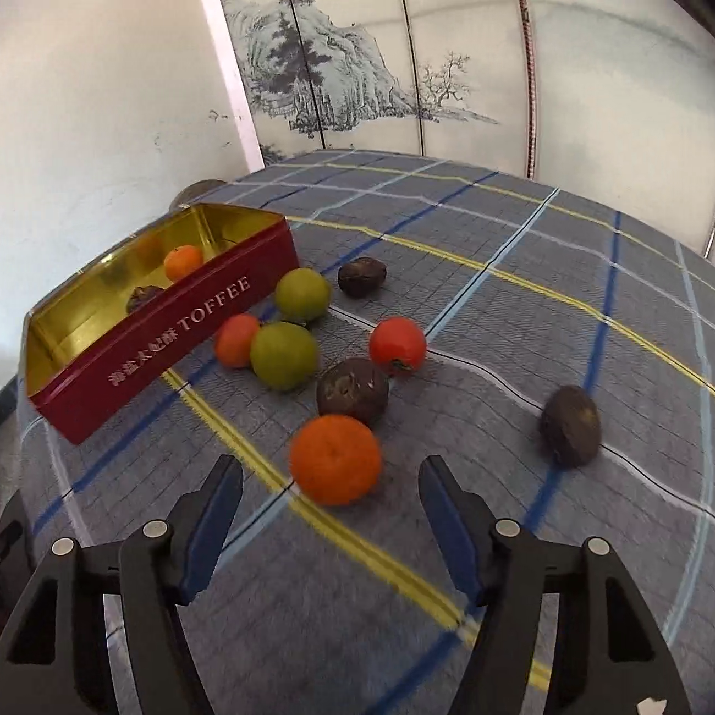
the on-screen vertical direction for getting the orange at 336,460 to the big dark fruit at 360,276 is up
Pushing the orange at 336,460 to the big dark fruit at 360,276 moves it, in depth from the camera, farther
